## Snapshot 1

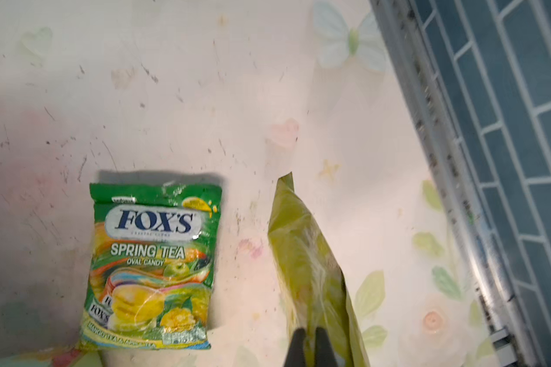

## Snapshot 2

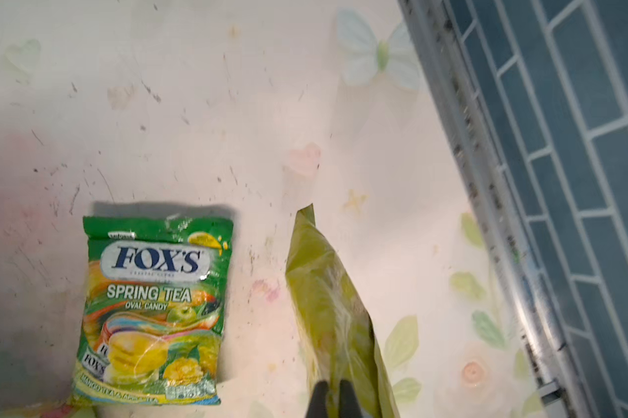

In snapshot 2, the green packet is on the left.
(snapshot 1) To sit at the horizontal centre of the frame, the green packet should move right.
